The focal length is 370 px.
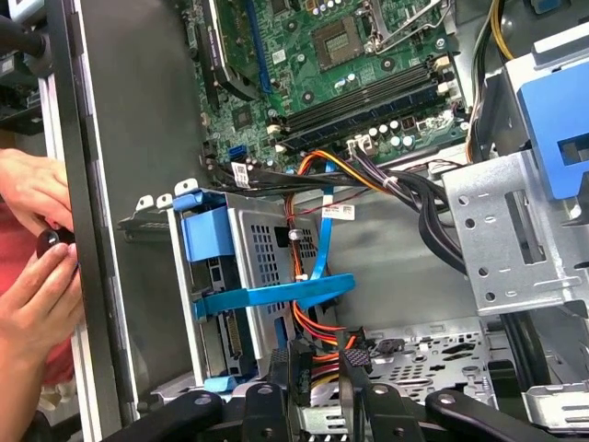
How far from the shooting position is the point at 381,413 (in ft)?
0.322

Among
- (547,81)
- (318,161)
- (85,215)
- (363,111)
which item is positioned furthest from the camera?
(318,161)

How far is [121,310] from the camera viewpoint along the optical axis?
22.2 cm

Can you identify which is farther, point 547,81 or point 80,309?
point 80,309

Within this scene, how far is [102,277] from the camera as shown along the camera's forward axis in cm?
22.3

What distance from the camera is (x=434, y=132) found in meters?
0.293

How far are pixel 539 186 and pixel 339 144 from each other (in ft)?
0.602

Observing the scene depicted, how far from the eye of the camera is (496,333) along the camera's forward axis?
0.263 metres

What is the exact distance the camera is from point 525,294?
14.0 cm

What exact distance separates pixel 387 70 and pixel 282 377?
273 mm

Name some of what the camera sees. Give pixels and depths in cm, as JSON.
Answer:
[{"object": "drive cage", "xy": [262, 250], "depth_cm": 23.9}]

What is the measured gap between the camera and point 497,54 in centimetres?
28.0

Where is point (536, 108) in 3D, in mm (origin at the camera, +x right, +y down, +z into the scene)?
(91, -43, 134)

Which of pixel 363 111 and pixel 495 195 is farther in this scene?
pixel 363 111

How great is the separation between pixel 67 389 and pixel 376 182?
3.351 feet

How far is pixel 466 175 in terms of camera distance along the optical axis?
150 mm

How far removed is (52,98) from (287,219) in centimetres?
46.8

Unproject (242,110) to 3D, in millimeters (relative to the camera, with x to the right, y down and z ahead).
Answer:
(-50, -116, 369)
